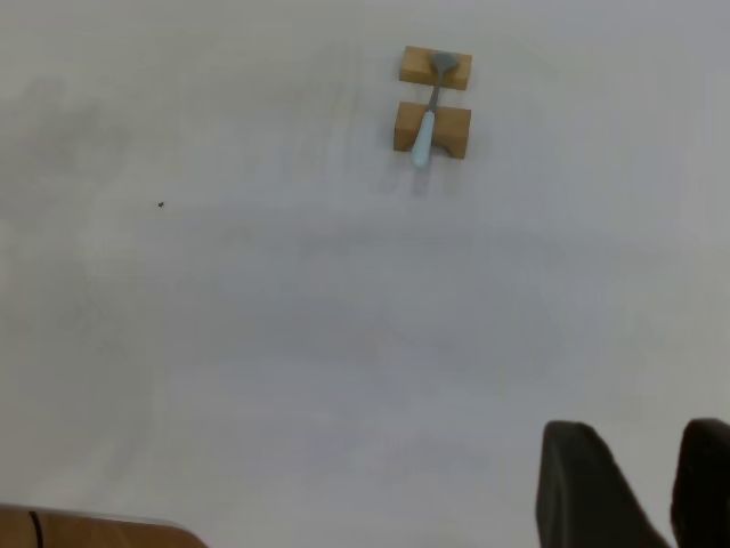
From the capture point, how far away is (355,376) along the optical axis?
19.28 inches

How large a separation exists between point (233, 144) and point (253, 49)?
0.110 metres

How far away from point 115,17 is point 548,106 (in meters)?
0.407

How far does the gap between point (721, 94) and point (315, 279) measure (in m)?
0.396

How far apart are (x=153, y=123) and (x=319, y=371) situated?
270mm

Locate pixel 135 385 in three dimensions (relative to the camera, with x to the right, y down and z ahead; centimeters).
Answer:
(-15.6, 7.3, 48.7)

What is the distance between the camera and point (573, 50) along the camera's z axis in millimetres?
638

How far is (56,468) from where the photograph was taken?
0.459 m

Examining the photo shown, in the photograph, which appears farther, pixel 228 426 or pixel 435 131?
pixel 435 131

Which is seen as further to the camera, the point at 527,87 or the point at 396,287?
the point at 527,87

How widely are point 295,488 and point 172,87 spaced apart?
36.9 cm

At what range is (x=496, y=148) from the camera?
585mm

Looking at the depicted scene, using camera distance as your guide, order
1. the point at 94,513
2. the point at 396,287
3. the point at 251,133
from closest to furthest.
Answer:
the point at 94,513
the point at 396,287
the point at 251,133

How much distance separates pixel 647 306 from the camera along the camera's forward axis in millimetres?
516

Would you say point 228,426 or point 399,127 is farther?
point 399,127

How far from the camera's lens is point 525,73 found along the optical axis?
625 millimetres

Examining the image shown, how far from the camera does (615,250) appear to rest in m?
0.539

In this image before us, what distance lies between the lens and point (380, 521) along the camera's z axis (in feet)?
1.456

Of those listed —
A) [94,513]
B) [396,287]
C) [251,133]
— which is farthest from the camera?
[251,133]

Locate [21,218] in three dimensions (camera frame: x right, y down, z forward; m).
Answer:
(-0.266, -0.049, 0.552)

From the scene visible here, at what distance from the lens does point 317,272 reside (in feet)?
1.738

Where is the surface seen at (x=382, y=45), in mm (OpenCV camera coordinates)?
(21, -217, 642)

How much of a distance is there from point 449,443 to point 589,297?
156mm
